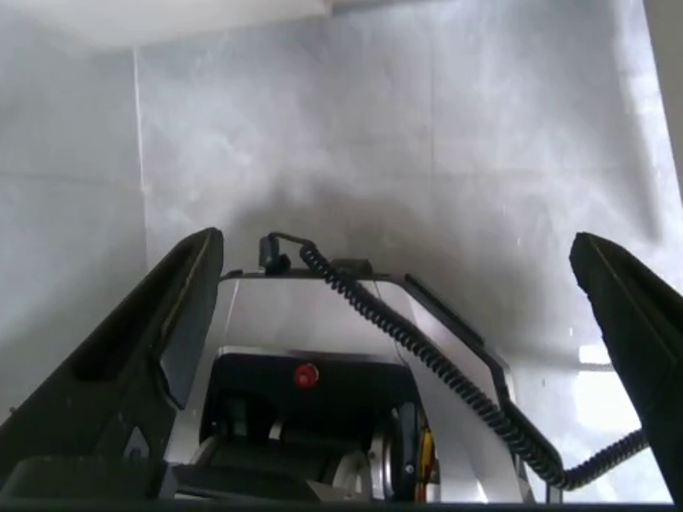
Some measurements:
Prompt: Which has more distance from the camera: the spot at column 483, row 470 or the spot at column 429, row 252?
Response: the spot at column 429, row 252

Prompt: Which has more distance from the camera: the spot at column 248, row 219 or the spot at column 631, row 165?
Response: the spot at column 248, row 219

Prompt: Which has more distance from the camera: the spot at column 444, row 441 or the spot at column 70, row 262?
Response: the spot at column 70, row 262

